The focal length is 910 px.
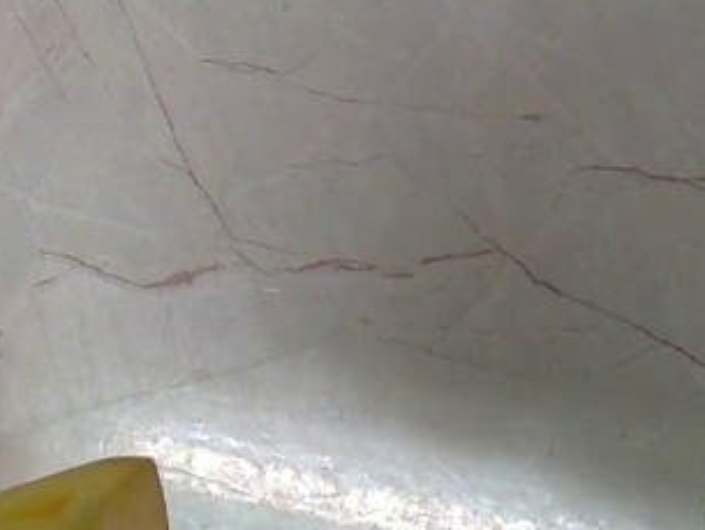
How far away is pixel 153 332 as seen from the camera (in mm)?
136

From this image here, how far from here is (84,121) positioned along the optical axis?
0.133 metres

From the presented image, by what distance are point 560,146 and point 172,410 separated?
0.224 ft

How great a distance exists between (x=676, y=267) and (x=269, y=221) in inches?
2.12

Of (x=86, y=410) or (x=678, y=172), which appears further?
(x=86, y=410)

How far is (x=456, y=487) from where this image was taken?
12.4 cm

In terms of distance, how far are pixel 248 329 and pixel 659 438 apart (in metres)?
0.057

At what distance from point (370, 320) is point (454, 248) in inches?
0.61

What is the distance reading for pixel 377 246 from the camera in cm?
12.1

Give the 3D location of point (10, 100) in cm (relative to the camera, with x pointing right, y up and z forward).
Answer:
(-5.1, 2.5, 13.7)

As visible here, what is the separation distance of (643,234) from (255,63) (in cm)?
5.6

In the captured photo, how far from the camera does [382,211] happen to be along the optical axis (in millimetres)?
120

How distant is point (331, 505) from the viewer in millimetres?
131

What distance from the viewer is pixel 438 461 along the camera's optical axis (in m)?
0.124

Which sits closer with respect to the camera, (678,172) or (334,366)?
(678,172)

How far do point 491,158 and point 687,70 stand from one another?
0.086 ft

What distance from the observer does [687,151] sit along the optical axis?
105 mm

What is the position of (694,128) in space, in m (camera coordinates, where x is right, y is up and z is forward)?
(0.041, 0.016, 0.104)

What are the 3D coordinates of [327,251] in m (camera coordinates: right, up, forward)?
(-0.003, 0.002, 0.124)

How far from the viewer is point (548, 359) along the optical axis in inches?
4.56
